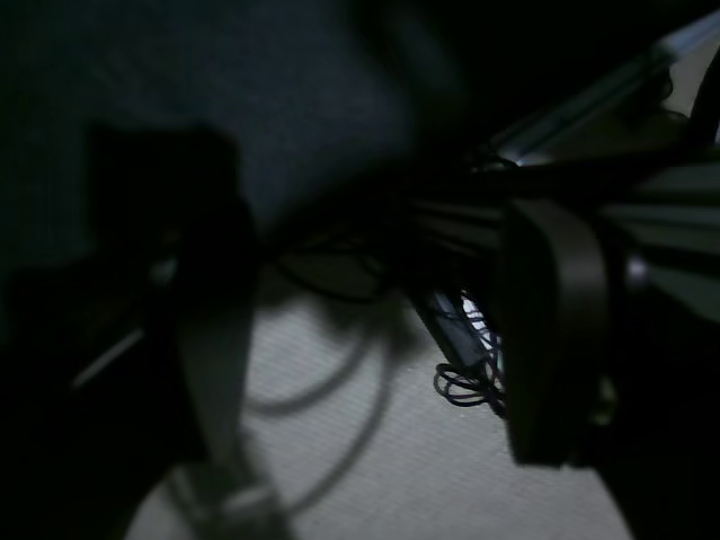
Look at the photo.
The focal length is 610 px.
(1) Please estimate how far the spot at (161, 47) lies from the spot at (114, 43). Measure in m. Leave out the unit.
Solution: 0.013
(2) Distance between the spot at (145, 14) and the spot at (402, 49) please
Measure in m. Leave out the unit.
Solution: 0.075
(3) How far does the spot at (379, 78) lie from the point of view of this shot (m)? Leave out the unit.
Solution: 0.189
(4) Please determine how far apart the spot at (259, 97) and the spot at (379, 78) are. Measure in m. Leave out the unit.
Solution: 0.037
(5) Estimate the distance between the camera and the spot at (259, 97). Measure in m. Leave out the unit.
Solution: 0.186
